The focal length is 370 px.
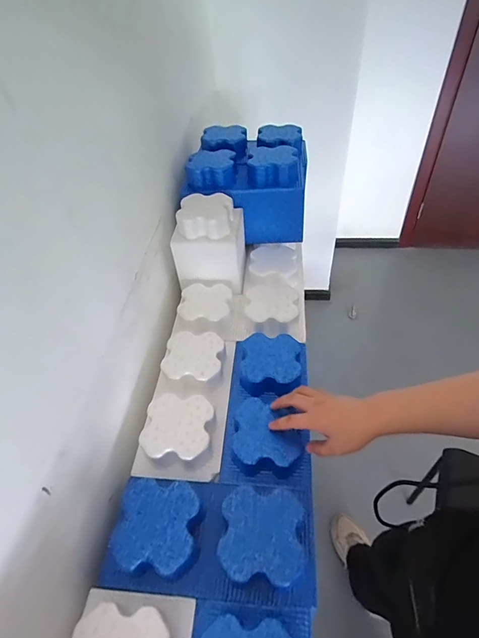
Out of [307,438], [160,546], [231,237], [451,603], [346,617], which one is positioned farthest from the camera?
[346,617]

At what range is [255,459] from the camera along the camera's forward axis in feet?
1.897

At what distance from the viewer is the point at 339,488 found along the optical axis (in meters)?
1.510

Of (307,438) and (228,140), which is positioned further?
(228,140)

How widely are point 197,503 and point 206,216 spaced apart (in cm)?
55.0

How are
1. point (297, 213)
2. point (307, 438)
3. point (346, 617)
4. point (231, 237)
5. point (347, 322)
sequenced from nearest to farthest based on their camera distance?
point (307, 438) < point (231, 237) < point (297, 213) < point (346, 617) < point (347, 322)

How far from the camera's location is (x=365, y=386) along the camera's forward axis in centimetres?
225.8

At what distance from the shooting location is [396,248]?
7.571ft

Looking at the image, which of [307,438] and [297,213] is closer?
[307,438]

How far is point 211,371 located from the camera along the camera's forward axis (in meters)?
0.698

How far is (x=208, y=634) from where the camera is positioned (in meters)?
0.433

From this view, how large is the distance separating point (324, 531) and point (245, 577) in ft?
3.763

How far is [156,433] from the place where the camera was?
612 millimetres

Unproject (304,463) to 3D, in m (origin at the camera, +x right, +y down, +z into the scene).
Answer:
(0.108, 0.241, 0.613)

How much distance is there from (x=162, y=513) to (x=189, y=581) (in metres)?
0.098

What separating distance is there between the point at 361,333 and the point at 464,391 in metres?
1.773

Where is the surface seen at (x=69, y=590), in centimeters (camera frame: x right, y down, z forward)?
(-22.8, 36.4, 49.2)

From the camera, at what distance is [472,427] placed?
0.440 metres

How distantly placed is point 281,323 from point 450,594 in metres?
0.495

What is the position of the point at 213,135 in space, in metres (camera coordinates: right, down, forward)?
(-0.068, -0.483, 0.966)

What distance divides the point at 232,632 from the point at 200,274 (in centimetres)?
65.3

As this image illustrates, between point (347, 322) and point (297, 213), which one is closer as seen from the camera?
point (297, 213)

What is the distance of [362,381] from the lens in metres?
2.237
